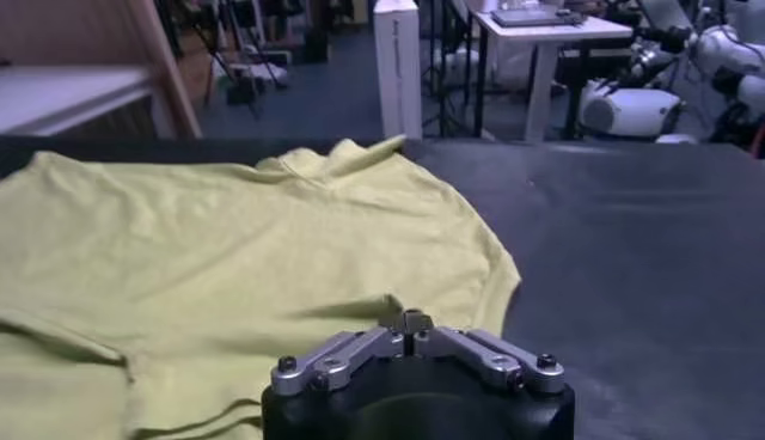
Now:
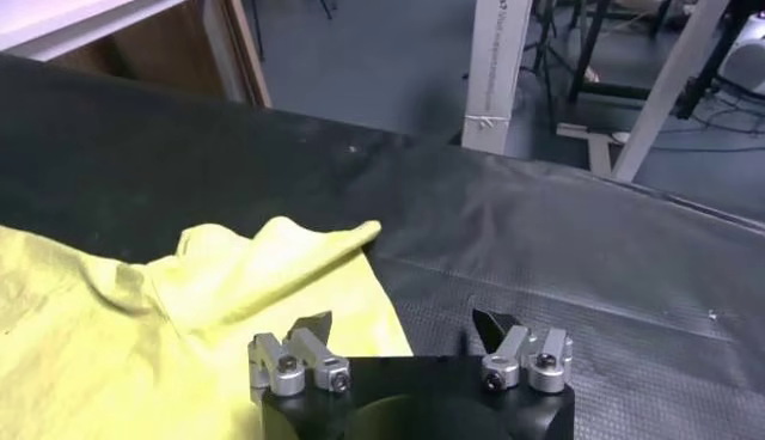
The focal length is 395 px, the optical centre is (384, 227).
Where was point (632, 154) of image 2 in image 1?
hidden
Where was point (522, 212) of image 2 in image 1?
[420, 159]
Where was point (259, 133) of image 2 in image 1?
[234, 149]
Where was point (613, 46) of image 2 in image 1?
[500, 113]
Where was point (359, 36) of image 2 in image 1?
[286, 129]
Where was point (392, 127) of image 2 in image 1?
hidden
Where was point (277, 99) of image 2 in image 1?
hidden
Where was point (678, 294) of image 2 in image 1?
[513, 177]
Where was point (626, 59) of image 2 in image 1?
[513, 121]
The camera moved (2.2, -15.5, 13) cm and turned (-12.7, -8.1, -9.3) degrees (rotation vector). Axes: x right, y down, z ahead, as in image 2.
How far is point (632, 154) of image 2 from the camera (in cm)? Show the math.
Same point in image 1: hidden, so can't triangulate
Depth ≈ 119.5 cm
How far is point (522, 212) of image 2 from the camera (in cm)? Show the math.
Same point in image 1: (420, 159)
Lens distortion: small
Corrected for the turn = (420, 159) rotated by (12.7, 8.1, 9.3) degrees = (501, 73)
Parallax in y = 73 - 212 = -139 px
Pixels from centre = 73 - 227 = -154 px
Depth = (focal length × move down - pixels from centre × move ahead) / parallax = (395 × (-15.5) - (-154) × 13) / (-139) = (-6122.5 - (-2002)) / (-139) = -4120.5 / (-139) = 29.6 cm
